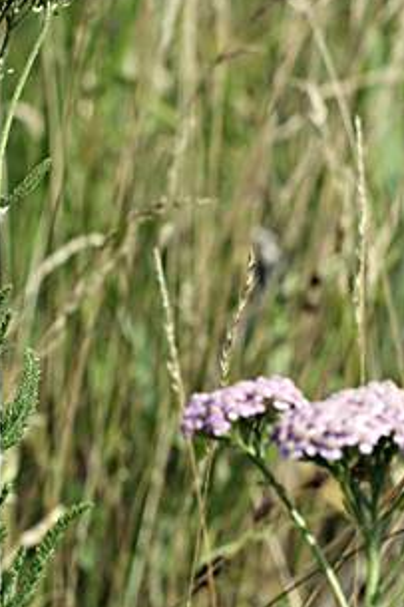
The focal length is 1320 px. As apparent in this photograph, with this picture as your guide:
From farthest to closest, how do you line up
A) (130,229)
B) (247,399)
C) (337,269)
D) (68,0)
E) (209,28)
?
(209,28) > (337,269) > (130,229) > (68,0) > (247,399)

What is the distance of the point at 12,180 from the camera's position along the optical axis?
271cm

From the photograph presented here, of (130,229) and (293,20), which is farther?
(293,20)

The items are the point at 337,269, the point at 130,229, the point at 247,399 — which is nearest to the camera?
the point at 247,399

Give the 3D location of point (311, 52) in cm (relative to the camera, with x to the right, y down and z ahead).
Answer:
(23, -54, 290)

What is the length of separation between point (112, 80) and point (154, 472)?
0.96 m

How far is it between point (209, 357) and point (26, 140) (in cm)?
75

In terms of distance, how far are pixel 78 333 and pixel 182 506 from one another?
0.37 m

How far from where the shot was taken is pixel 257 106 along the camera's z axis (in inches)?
119

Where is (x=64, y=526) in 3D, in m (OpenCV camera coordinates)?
(-0.11, 0.18, 1.04)

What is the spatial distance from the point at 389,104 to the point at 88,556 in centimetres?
121

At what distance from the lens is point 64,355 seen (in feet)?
7.43

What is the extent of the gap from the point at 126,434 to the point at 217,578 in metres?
0.37

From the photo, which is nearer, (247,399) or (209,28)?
(247,399)

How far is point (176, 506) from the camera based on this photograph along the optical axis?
2.09 meters

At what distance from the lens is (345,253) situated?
1957mm

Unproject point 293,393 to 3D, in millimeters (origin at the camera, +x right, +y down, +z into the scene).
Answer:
(69, 68, 1000)

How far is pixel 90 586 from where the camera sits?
217cm

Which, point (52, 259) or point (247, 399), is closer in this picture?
point (247, 399)

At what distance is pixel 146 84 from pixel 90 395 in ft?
1.75

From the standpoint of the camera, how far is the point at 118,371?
2.24 meters

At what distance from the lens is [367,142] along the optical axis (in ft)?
8.67

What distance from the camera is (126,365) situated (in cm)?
218
